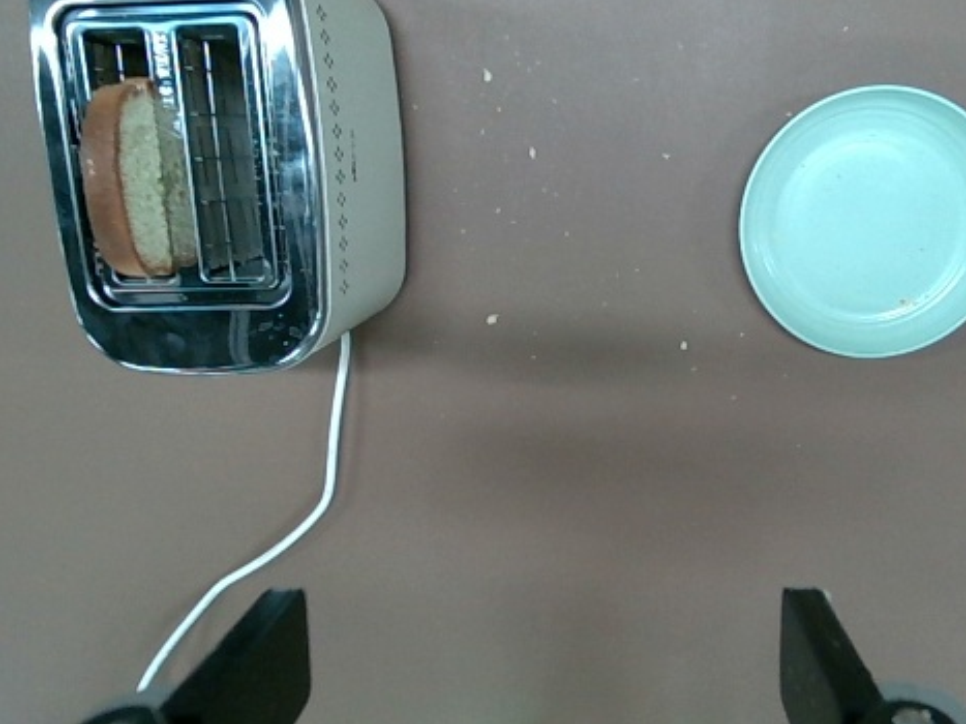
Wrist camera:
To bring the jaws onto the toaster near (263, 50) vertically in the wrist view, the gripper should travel 0.17 m up.
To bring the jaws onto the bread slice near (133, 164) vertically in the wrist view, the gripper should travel 0.11 m up.
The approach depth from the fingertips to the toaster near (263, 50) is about 0.27 m.
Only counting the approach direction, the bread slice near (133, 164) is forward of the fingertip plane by 0.25 m.
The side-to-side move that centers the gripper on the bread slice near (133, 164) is 0.23 m left.
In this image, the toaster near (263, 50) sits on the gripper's left.
